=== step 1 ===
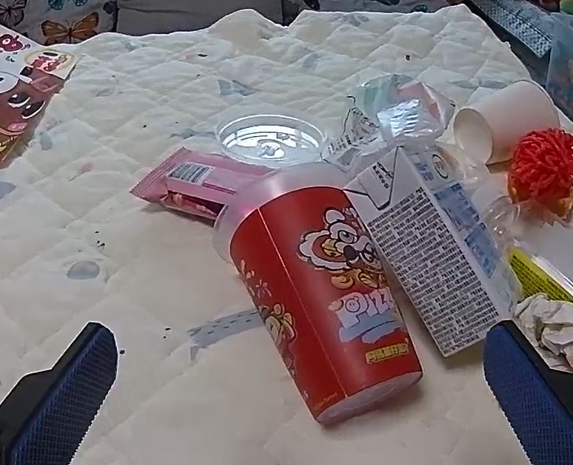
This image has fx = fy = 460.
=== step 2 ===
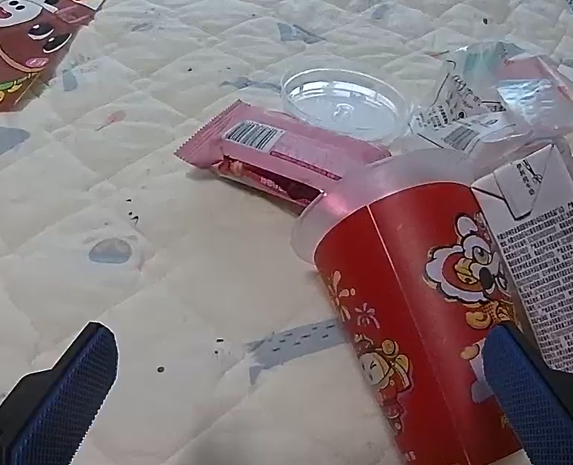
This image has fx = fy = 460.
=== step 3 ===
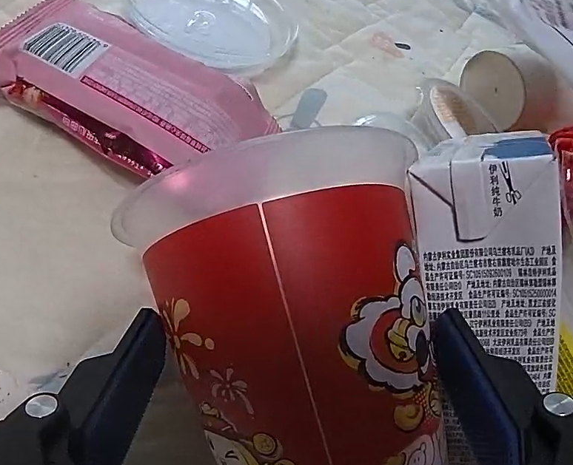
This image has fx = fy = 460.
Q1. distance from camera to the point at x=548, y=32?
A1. around 133mm

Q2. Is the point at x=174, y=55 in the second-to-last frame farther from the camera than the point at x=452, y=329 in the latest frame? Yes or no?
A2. yes

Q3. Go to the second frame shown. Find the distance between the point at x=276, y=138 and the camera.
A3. around 254mm

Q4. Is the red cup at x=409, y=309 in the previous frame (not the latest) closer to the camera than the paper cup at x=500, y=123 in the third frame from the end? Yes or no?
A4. yes

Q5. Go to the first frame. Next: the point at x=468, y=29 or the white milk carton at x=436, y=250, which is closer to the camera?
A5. the white milk carton at x=436, y=250

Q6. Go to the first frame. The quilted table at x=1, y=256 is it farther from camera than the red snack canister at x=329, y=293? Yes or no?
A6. yes

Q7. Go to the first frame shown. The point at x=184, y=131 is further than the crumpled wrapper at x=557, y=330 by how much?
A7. around 218mm

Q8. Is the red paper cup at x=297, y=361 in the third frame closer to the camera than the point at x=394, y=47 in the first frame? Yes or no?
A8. yes

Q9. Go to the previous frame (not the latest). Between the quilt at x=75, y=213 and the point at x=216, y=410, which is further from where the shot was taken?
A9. the quilt at x=75, y=213

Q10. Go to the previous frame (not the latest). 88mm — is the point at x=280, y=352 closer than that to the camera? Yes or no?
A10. no

